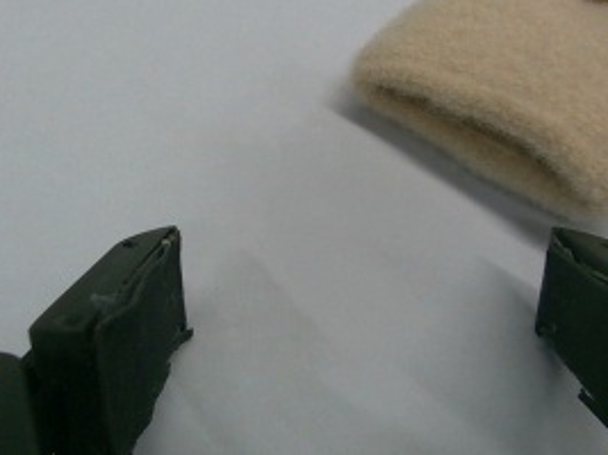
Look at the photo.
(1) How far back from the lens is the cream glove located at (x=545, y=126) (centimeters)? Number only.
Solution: 10.0
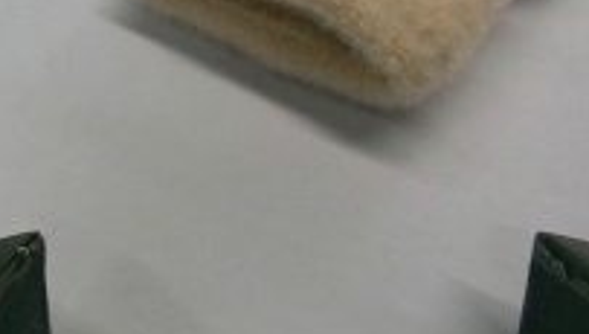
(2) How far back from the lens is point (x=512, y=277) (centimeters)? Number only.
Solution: 11.9
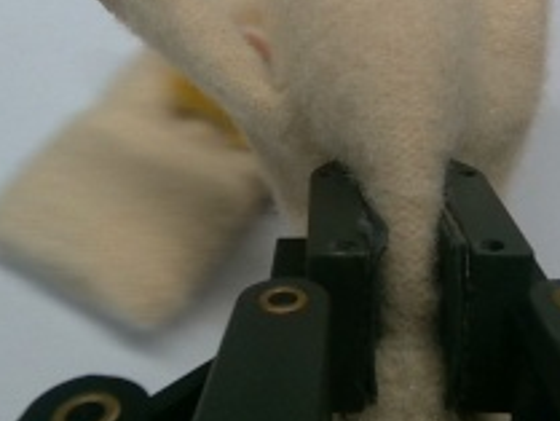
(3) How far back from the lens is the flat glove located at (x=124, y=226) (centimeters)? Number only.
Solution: 16.8
